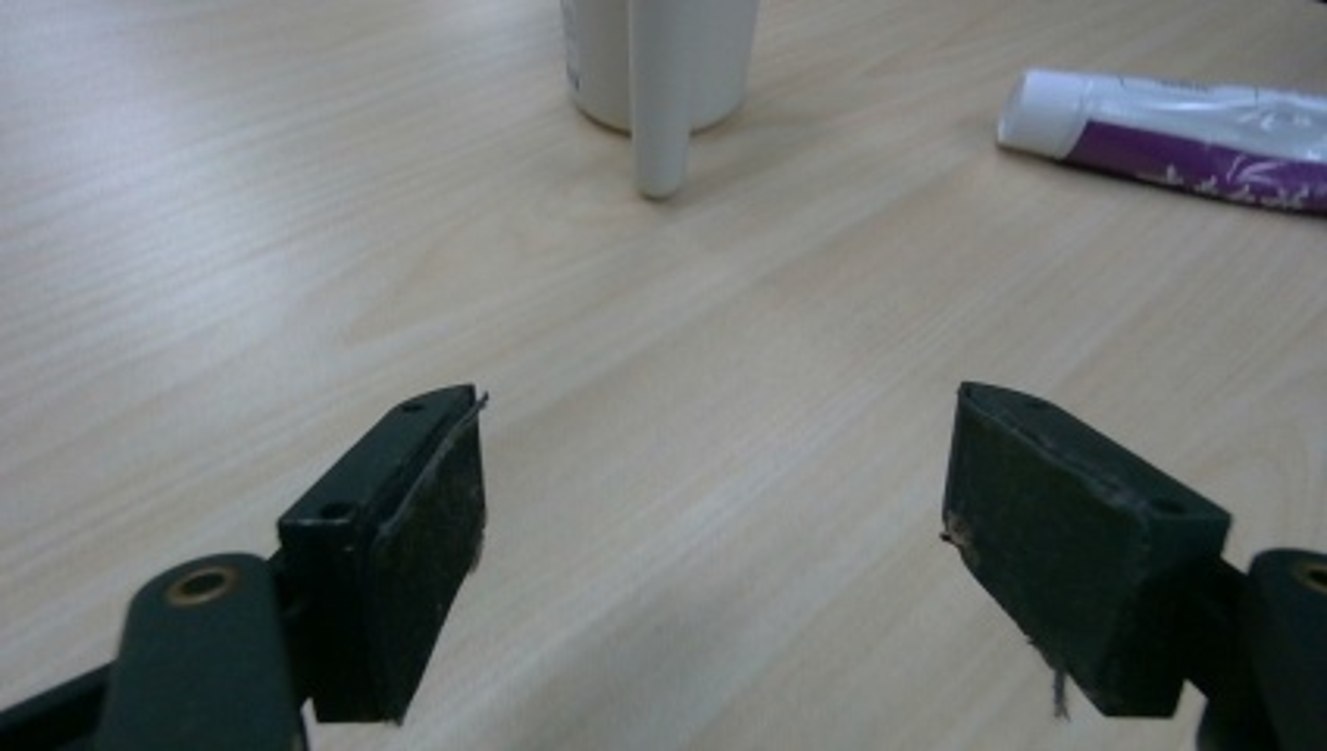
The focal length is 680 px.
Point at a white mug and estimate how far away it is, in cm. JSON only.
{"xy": [655, 51], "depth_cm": 18.9}
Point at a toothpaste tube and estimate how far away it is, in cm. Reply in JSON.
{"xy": [1222, 142], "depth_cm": 23.6}
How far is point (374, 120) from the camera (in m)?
0.260
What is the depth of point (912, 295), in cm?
21.2
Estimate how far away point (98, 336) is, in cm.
18.4
